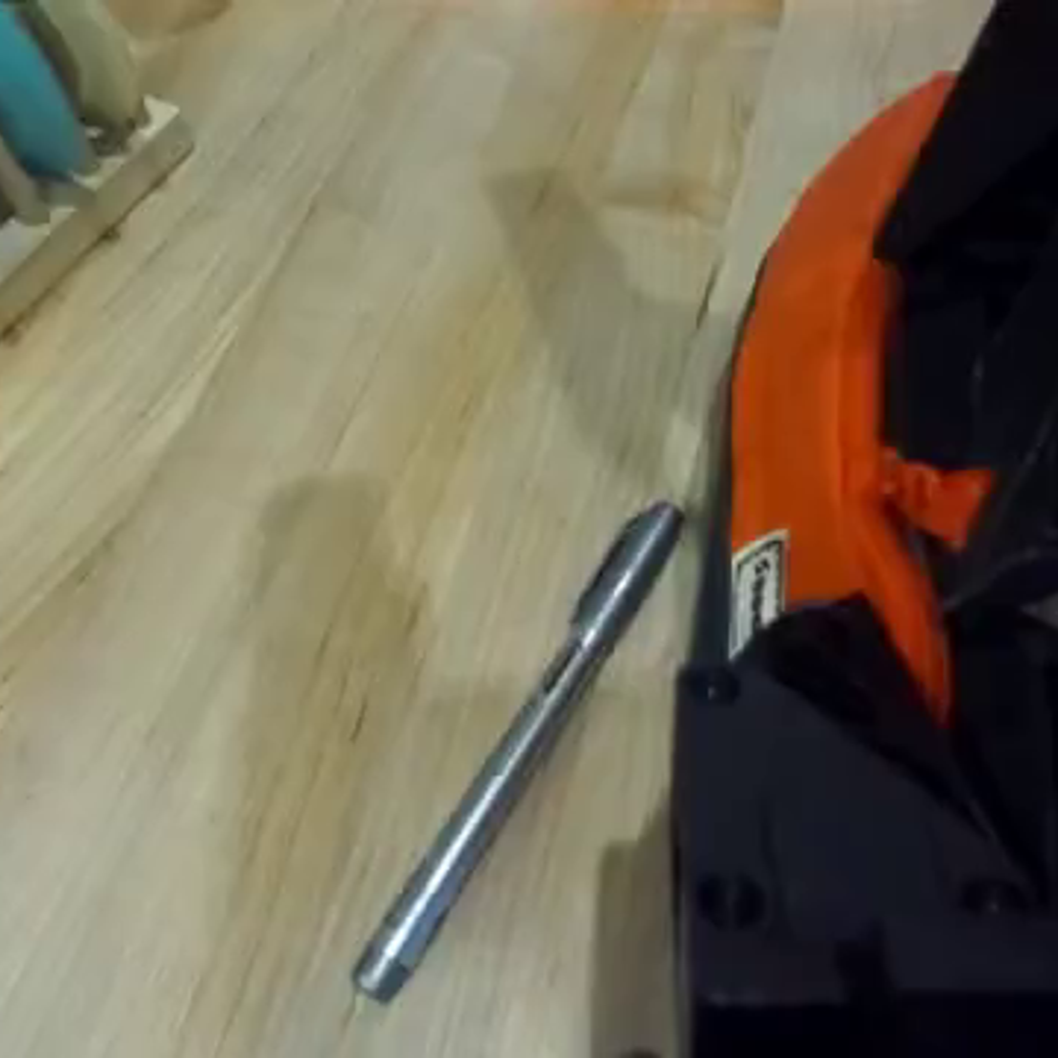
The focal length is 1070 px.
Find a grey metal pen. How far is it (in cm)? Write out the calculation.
Position in the image: (645, 545)
Edges: (368, 991), (669, 507)
Span in the image = √((669 − 368)² + (991 − 507)²) = 570 px
Real span ≈ 13.9 cm
Distance from the camera = focal length × real span / span in the image = 1070 × 13.9 / 570 = 26.1 cm
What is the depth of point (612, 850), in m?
0.254
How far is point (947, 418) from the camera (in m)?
0.202
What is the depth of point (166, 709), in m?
0.265
